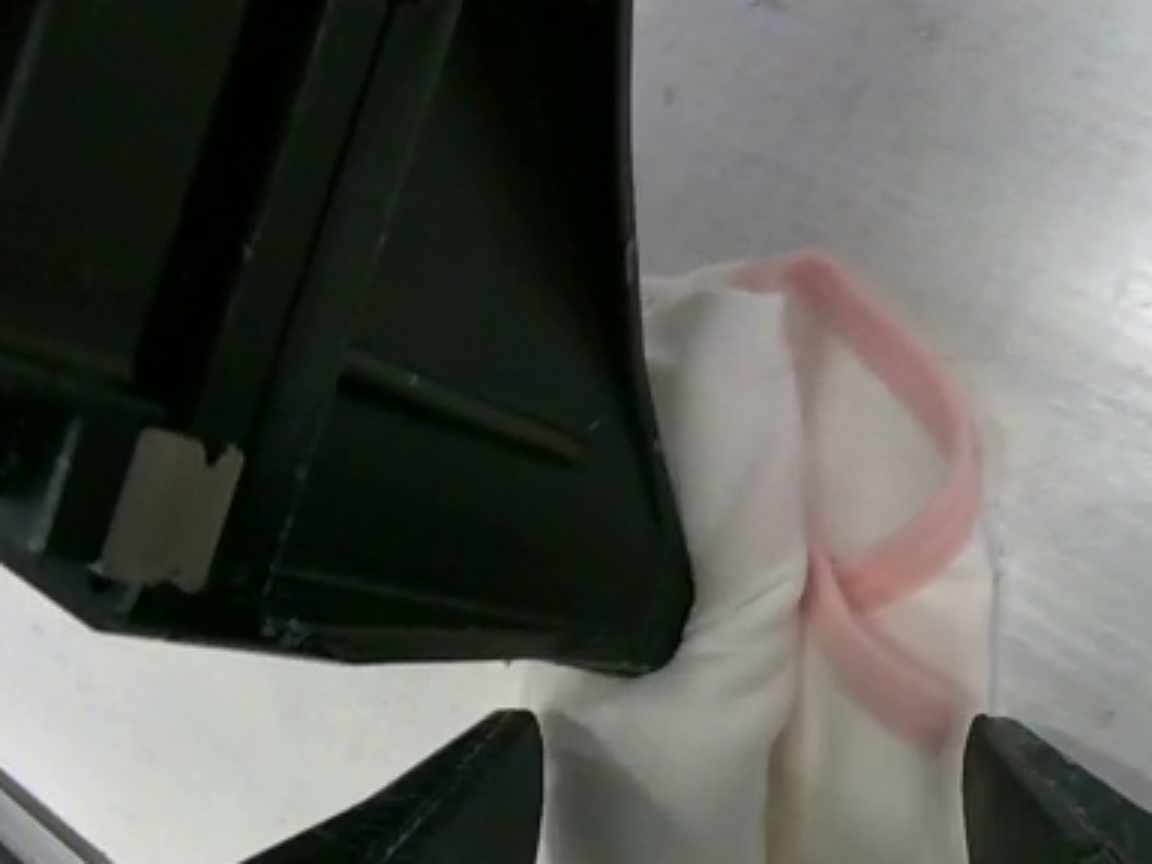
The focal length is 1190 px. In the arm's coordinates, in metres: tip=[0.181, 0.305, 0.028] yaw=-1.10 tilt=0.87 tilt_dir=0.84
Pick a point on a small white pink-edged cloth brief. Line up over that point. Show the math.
Small white pink-edged cloth brief: at (754, 823)
Where the gripper would land: (762, 706)
Offset right in the picture ≈ -0.002 m
Offset up in the picture ≈ -0.017 m
Picture right, in the arm's axes = (cos(yaw), sin(yaw)) = (cos(-1.10), sin(-1.10)) = (0.454, -0.891)
Picture up, in the arm's axes = (-sin(yaw), cos(yaw)) = (0.891, 0.454)
Move = offset right × picture right + offset up × picture up = -0.002 × (0.454, -0.891) + (-0.017) × (0.891, 0.454) = (-0.016, -0.006) m
New position = tip + move = (0.181, 0.305) + (-0.016, -0.006) = (0.165, 0.299) m
Length of the move = √((-0.016)² + (-0.006)²) = 0.017 m
Lined up before the move (within 0.02 m)? 0.017 < 0.02, so yes
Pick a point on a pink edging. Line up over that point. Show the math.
Pink edging: at (895, 682)
Where the gripper would land: (762, 706)
Offset right in the picture ≈ 0.015 m
Offset up in the picture ≈ 0.003 m
Picture right, in the arm's axes = (cos(yaw), sin(yaw)) = (cos(-1.10), sin(-1.10)) = (0.454, -0.891)
Picture up, in the arm's axes = (-sin(yaw), cos(yaw)) = (0.891, 0.454)
Move = offset right × picture right + offset up × picture up = 0.015 × (0.454, -0.891) + 0.003 × (0.891, 0.454) = (0.009, -0.012) m
New position = tip + move = (0.181, 0.305) + (0.009, -0.012) = (0.190, 0.293) m
Length of the move = √(0.009² + (-0.012)²) = 0.015 m
Lined up before the move (within 0.02 m)? 0.015 < 0.02, so yes
